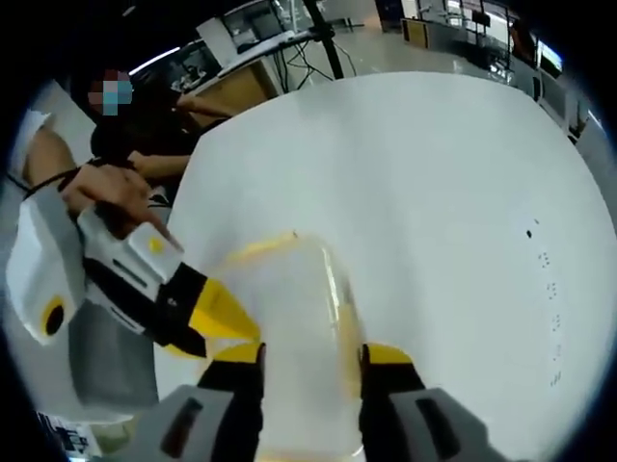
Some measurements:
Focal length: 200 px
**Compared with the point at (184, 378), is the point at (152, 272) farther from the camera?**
no

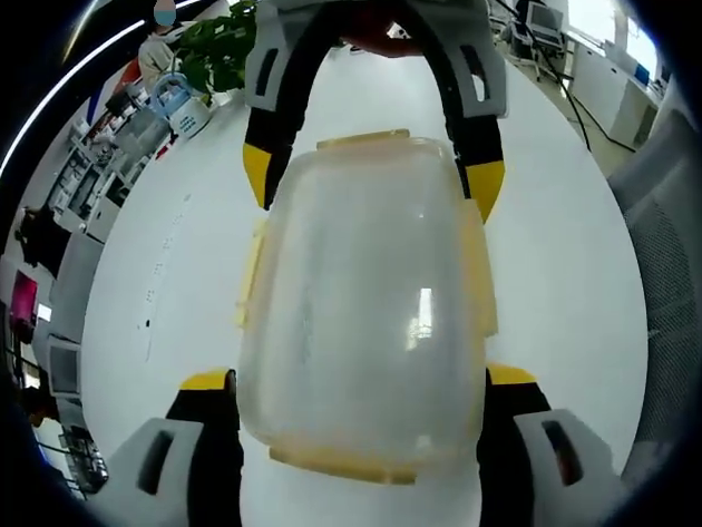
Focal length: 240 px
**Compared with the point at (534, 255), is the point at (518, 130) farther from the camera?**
yes

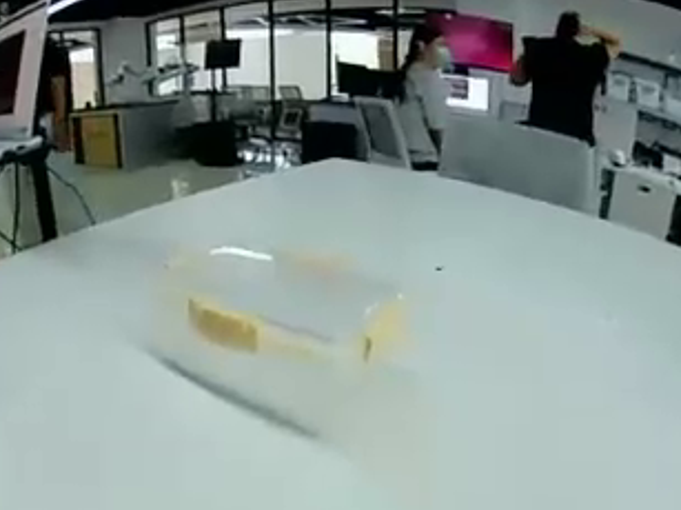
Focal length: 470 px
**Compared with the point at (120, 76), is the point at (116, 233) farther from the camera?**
no

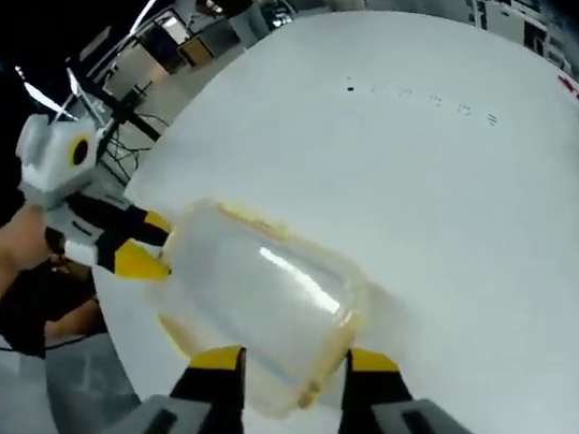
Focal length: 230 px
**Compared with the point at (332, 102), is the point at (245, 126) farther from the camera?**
yes

